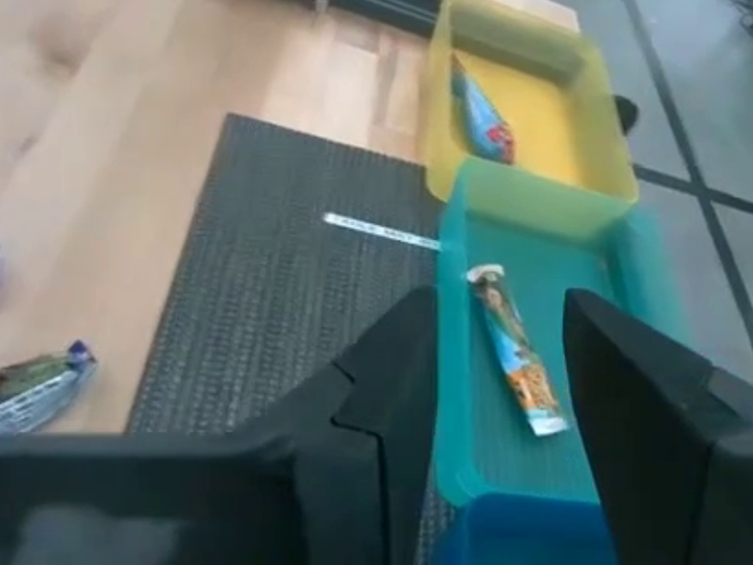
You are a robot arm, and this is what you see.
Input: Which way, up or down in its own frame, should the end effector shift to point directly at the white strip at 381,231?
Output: down
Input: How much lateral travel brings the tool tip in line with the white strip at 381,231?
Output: left: 6.3 centimeters
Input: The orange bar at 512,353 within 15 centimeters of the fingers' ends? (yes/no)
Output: no
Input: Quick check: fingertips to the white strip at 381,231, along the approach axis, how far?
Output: 35.9 centimeters
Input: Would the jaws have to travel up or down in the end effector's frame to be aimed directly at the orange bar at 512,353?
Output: down
